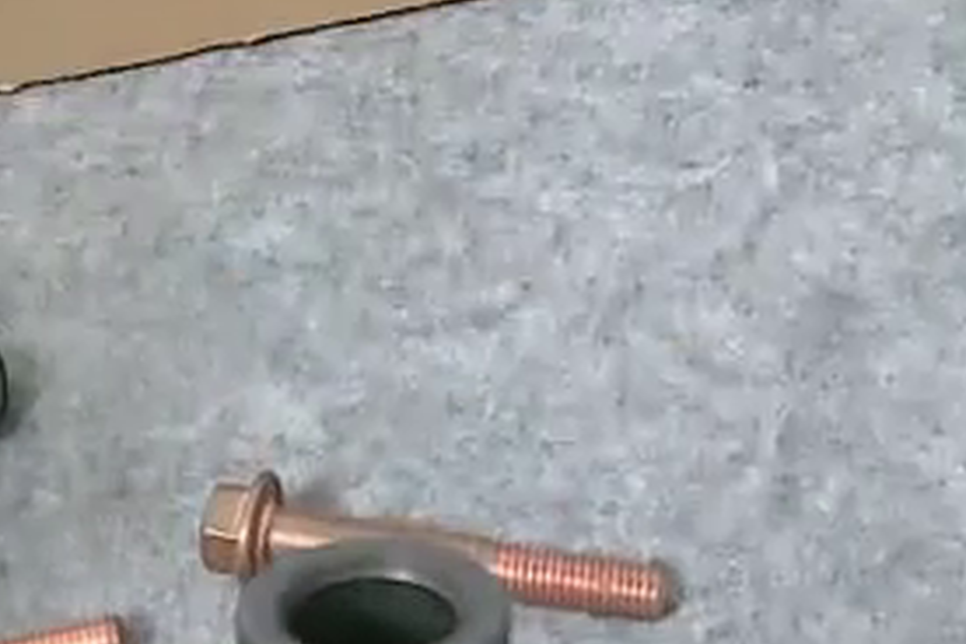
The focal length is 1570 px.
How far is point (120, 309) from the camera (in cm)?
29.7
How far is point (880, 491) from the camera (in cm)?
26.0
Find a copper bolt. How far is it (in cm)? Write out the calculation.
Pixel: (250, 523)
Edges: (205, 519), (668, 570)
Apparent size = sqrt((668 - 205)**2 + (570 - 519)**2) = 466 px
Actual size ~ 7.5 cm
Depth = focal length * actual size / apparent size = 1570 * 7.5 / 466 = 25.3 cm
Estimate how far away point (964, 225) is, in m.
0.281
